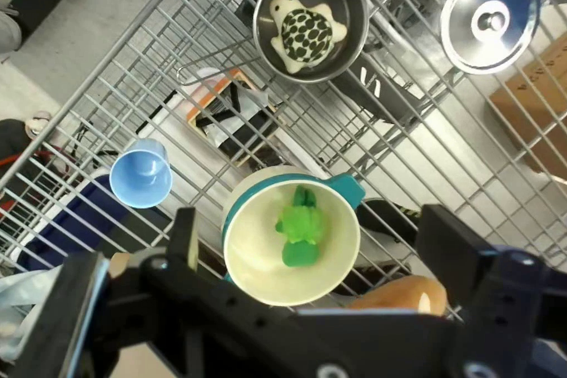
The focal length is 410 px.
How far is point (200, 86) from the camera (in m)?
0.763
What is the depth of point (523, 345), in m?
0.076
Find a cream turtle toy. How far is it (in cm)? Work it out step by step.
Pixel: (309, 28)
Endpoints: (274, 49), (327, 5)
Apparent span = √((327 − 274)² + (49 − 5)²) = 69 px
Physical span ≈ 5.5 cm
Depth = focal length × physical span ÷ apparent span = 410 × 5.5 ÷ 69 = 32.7 cm
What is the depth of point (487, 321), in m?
0.084
